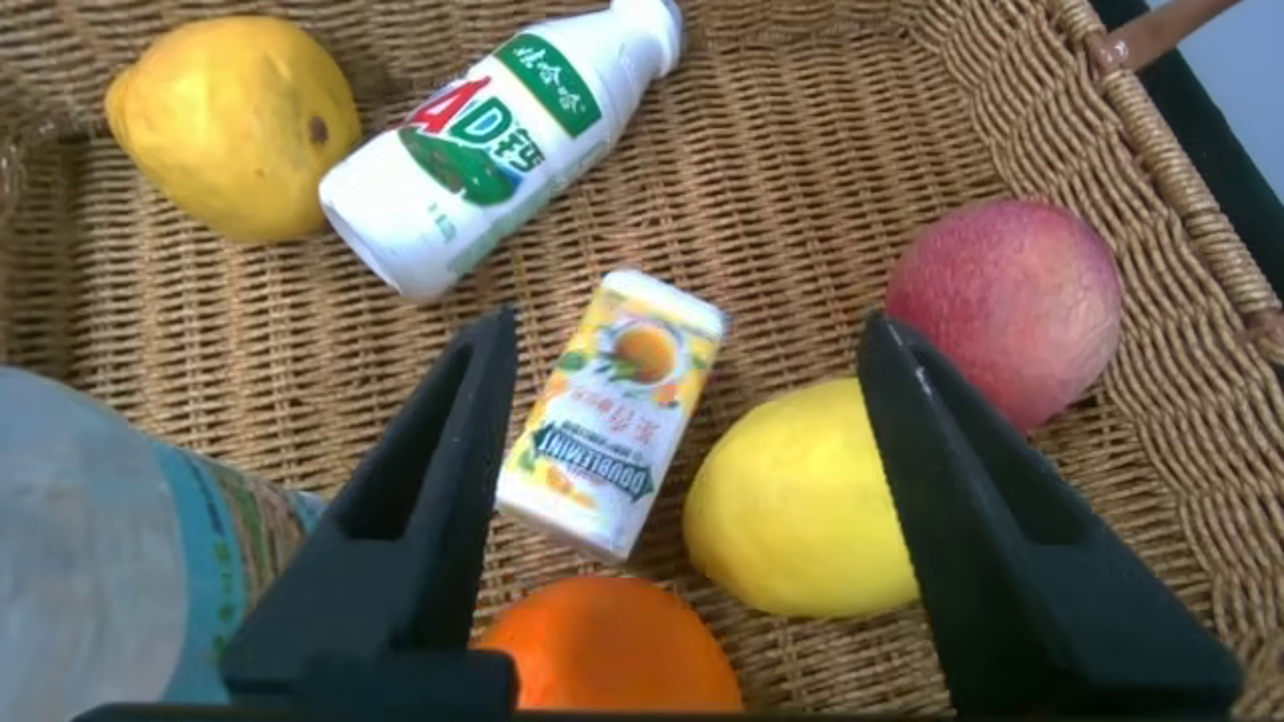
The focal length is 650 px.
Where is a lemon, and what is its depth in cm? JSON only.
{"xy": [805, 500], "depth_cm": 16.4}
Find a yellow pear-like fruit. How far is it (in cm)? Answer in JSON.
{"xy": [229, 121], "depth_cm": 19.2}
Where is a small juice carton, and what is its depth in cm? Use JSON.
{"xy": [610, 410], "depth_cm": 18.4}
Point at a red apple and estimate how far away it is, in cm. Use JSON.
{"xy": [1004, 301], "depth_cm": 18.3}
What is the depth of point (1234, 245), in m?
0.197
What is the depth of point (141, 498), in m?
0.100
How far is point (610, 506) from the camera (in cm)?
17.4
